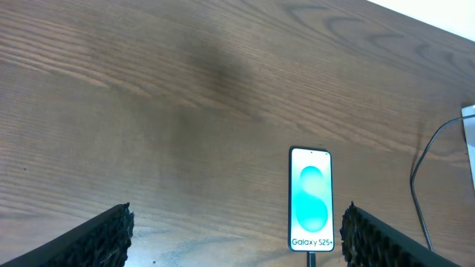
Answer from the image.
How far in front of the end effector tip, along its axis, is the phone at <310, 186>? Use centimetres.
Looks like 23.9 cm.
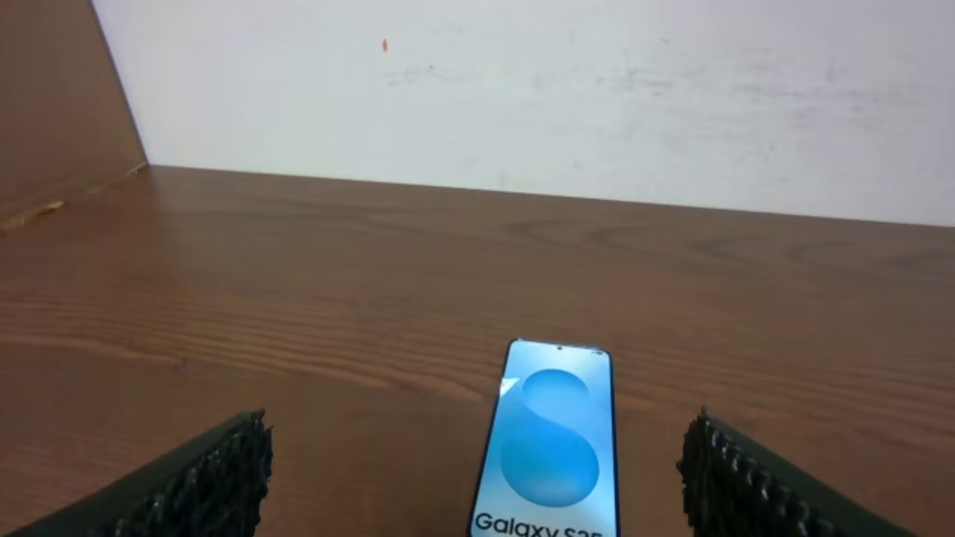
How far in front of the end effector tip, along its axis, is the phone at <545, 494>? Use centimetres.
Looks like 10.7 cm.
